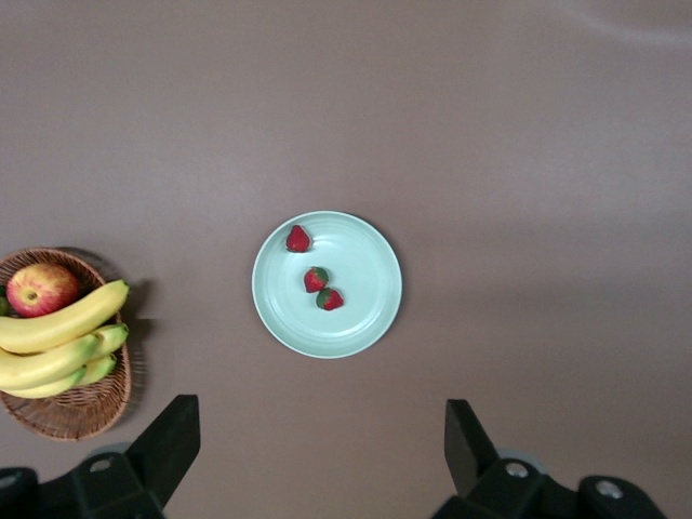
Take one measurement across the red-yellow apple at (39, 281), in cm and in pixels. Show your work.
Physical size ≈ 6.7 cm
Opposite edges: (33, 264), (51, 312)
Size in the image = sqrt((51 - 33)^2 + (312 - 264)^2) = 51 px
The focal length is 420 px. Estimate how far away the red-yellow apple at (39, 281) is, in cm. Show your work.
Distance from the camera = focal length * physical size / size in the image = 420 * 6.7 / 51 = 55.2 cm
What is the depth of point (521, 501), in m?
0.093
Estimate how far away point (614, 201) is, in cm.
54.8
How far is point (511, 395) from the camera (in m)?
0.588
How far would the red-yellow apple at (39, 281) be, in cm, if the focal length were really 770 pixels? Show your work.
Distance from the camera = focal length * physical size / size in the image = 770 * 6.7 / 51 = 101.2 cm
